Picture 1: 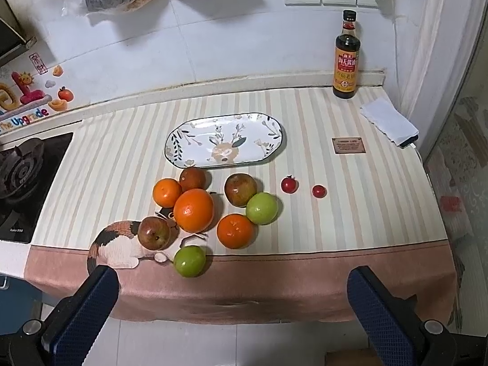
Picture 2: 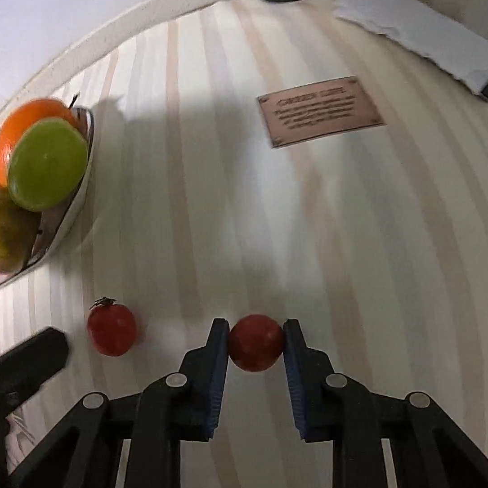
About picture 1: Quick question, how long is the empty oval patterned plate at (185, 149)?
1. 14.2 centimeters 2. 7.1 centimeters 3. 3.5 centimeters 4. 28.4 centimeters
4
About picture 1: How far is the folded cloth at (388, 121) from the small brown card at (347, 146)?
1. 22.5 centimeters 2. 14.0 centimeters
2
